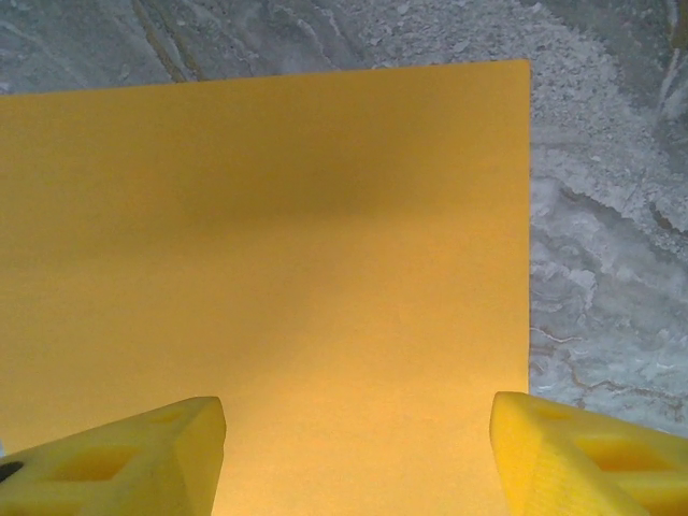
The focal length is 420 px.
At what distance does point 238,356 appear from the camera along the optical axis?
0.497 ft

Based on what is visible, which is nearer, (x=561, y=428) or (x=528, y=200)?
(x=561, y=428)

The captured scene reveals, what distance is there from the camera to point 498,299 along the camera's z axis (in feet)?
0.539

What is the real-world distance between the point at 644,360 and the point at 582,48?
0.133m

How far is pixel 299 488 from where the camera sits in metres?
0.168

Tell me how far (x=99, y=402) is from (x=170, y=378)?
2.5 centimetres

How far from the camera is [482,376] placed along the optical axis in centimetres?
17.1

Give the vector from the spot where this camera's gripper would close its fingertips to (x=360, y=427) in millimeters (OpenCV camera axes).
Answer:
(3, 32, 74)

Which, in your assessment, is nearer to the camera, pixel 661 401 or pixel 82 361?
pixel 82 361

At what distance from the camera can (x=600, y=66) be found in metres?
0.150

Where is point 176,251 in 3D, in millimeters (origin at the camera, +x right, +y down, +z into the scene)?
(-57, -3, 140)

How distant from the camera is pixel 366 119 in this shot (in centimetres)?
14.1

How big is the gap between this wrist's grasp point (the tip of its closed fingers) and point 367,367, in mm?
69

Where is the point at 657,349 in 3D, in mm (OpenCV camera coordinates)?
(136, 40, 184)

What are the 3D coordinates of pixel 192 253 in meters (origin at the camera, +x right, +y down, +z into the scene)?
(-0.052, -0.002, 0.141)

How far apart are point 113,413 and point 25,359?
0.110 feet

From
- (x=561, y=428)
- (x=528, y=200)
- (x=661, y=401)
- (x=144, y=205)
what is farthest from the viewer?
(x=661, y=401)

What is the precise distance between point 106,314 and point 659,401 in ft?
0.764

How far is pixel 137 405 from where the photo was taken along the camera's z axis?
14.9 centimetres

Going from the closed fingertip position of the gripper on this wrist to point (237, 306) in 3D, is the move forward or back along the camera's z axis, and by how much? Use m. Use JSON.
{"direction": "forward", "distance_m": 0.054}

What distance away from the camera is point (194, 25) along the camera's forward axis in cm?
12.6

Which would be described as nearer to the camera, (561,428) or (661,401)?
(561,428)

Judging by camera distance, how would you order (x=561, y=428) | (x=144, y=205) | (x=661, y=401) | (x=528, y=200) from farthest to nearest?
(x=661, y=401) → (x=528, y=200) → (x=144, y=205) → (x=561, y=428)

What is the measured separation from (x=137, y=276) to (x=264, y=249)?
0.141 feet

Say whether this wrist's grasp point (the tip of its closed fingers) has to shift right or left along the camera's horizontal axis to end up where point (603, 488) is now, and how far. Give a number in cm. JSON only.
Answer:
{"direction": "right", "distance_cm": 3.3}

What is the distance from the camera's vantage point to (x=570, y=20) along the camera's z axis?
5.71 inches

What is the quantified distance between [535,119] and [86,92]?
148 millimetres
